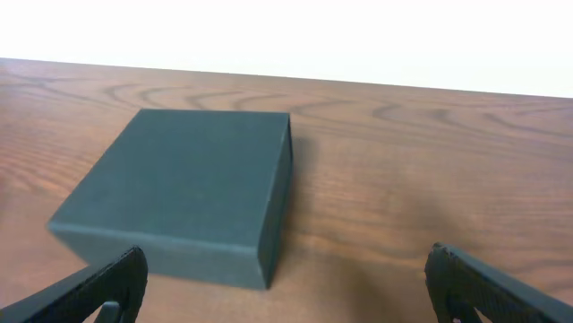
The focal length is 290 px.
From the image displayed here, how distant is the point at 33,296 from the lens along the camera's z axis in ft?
0.205

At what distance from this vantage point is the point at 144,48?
2.081ft

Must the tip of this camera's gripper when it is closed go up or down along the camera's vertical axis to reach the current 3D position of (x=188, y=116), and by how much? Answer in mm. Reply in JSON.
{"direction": "up", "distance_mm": 90}

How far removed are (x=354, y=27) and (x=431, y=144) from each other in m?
0.229

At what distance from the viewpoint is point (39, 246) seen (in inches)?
13.54

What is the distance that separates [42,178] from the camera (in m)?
0.427

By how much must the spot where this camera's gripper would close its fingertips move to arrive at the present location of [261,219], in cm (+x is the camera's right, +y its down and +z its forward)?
(-1.9, 1.6, 15.6)

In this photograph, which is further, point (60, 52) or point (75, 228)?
point (60, 52)

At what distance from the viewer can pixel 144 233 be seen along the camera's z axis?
0.250 meters

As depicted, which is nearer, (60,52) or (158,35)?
(158,35)

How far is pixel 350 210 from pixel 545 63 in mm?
394

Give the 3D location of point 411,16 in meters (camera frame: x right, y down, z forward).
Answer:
(0.198, -0.223, 0.448)

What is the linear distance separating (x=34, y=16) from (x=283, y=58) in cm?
60.0

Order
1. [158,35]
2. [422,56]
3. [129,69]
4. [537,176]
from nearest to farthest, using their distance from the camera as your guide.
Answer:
1. [537,176]
2. [422,56]
3. [158,35]
4. [129,69]

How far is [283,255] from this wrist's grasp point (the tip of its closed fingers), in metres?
0.227

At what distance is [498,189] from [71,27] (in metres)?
0.873

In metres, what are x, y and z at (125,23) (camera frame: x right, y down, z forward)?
(-0.333, -0.286, 0.605)

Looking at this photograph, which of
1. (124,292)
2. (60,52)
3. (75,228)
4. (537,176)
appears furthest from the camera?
(60,52)

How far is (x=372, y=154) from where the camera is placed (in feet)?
1.335

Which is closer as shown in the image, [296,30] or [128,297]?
[128,297]

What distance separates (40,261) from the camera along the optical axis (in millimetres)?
329

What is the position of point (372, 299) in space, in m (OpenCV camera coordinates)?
(0.084, 0.131, 0.273)

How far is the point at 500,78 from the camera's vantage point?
471 millimetres

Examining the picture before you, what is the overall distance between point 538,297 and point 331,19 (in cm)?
49.8

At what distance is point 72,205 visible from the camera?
0.903 ft

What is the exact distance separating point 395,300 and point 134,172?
0.940 feet

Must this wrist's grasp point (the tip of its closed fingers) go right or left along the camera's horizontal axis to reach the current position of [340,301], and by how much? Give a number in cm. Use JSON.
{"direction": "right", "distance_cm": 5.4}
